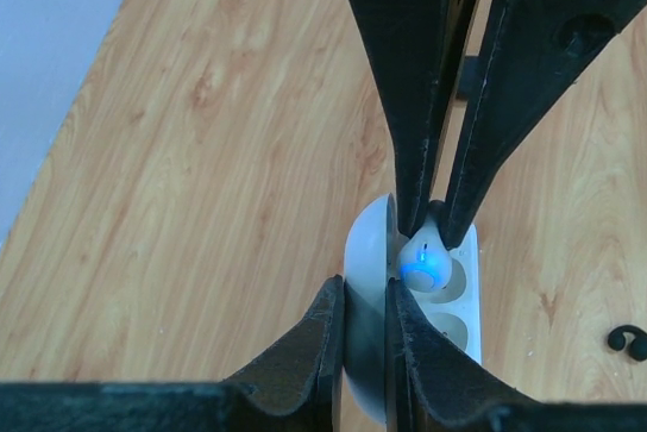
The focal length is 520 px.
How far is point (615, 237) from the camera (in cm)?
37.6
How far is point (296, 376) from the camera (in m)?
0.080
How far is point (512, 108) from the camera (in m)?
0.095
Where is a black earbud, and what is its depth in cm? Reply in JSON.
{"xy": [641, 346], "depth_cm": 33.8}
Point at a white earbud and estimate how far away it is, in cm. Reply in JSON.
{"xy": [423, 261], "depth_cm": 14.2}
